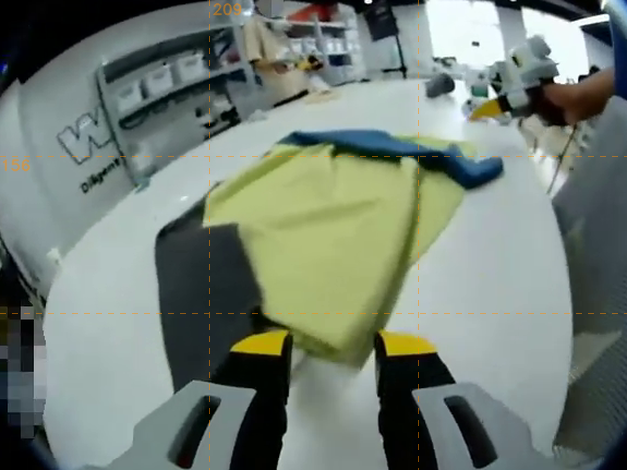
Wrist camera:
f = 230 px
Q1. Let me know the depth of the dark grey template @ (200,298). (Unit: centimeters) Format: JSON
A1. {"result_cm": 17.8}

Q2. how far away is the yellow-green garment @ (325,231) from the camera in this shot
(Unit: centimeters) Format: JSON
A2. {"result_cm": 21.2}

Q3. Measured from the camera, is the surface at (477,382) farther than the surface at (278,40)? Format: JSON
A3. {"result": false}

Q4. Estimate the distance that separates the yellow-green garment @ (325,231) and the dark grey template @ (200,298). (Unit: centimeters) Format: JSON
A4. {"result_cm": 12.8}

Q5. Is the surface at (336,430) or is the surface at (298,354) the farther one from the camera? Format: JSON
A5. {"result": "surface at (298,354)"}

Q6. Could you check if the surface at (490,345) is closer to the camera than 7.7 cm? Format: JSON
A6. {"result": false}

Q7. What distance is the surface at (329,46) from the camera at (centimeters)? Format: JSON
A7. {"result_cm": 301.4}

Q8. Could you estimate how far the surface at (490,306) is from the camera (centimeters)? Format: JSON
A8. {"result_cm": 11.5}

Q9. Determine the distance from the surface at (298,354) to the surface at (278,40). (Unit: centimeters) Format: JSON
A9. {"result_cm": 168.4}

